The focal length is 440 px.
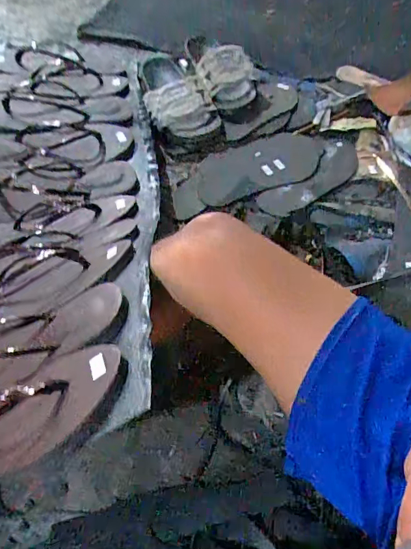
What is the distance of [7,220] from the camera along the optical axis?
65.6 cm

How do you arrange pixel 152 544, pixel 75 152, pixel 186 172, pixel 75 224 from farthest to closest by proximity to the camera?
1. pixel 186 172
2. pixel 75 152
3. pixel 75 224
4. pixel 152 544

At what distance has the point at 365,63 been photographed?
0.95m

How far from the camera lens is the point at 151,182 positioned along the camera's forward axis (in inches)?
27.77

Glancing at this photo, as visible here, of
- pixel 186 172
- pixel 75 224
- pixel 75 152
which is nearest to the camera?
pixel 75 224

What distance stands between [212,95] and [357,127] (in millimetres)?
290

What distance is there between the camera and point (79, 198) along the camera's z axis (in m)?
0.66

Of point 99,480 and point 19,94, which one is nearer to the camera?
point 99,480

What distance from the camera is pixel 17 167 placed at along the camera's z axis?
70.0 cm

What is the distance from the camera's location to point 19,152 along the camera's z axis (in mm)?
718

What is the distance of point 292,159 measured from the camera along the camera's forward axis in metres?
0.86

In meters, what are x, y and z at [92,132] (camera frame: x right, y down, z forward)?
(-0.173, -0.218, 0.745)

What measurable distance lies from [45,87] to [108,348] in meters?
0.58

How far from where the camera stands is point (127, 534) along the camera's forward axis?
46.7cm

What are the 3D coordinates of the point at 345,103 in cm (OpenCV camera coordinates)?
(27.8, -33.2, 88.5)

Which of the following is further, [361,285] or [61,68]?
[61,68]

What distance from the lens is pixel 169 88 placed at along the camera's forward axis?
2.692ft

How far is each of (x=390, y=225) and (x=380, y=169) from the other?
12.3 cm

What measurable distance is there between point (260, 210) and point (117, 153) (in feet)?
0.79

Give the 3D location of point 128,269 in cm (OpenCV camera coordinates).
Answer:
(-7.7, -0.3, 46.2)

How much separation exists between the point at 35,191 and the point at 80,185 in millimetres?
61

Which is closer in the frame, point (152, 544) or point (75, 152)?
point (152, 544)

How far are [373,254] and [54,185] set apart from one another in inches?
19.27
